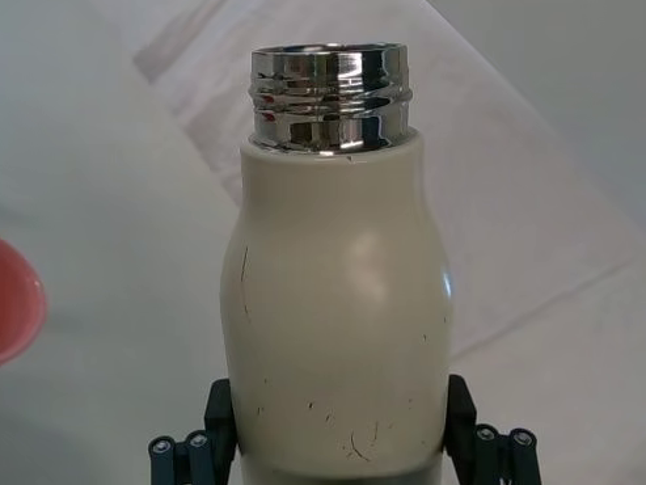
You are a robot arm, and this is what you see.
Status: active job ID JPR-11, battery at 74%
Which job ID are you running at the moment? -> JPR-11
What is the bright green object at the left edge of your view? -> It's pinkish red, not green, and looks rounded like a cup or bowl.
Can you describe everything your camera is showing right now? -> A cream-coloured bottle with a shiny metal threaded neck stands between two black gripper fingers, and its painted surface has small dark scratches. Behind it is a pale surface with a light pinkish cloth or sheet on it. Part of a rounded pink-red object shows at the left edge.
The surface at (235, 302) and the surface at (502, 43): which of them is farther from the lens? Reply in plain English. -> Given the surface at (235, 302) and the surface at (502, 43), the farther one from the lens is the surface at (502, 43).
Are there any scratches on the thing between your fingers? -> Yes, several small dark ones.
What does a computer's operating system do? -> It manages the computer's hardware and lets other programs run on it.
